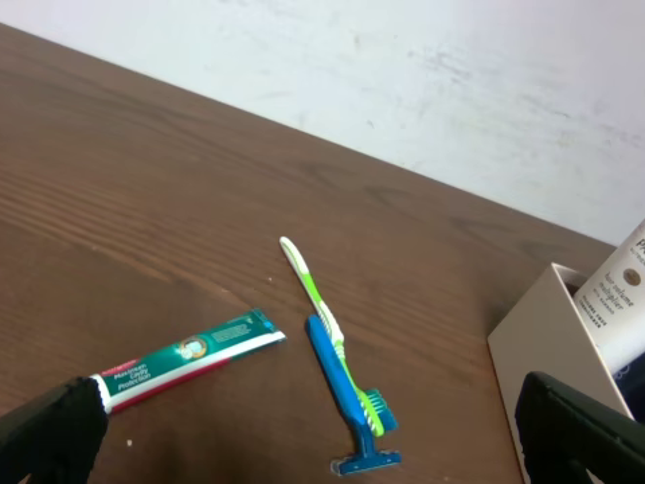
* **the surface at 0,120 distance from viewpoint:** 395 millimetres
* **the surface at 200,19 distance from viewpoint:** 534 millimetres
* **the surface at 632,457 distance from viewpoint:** 65 millimetres
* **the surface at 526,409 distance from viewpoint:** 94 millimetres
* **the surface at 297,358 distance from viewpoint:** 301 millimetres
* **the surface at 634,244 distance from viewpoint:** 278 millimetres
